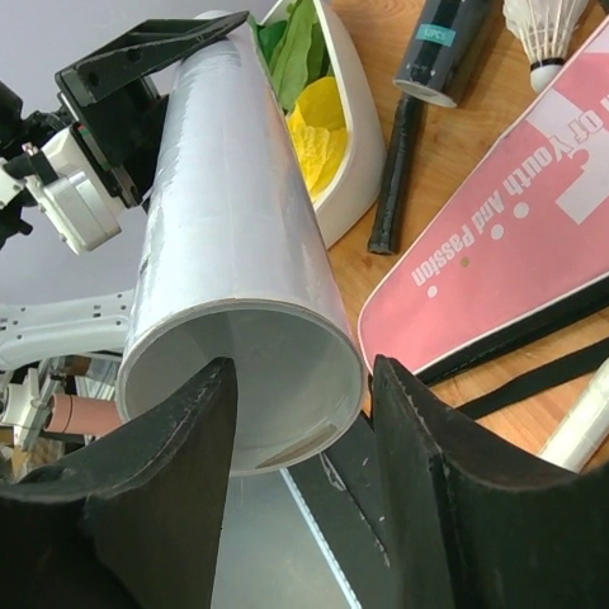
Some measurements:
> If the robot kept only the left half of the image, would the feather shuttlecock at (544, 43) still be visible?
no
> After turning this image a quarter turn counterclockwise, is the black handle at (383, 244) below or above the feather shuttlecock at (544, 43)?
below
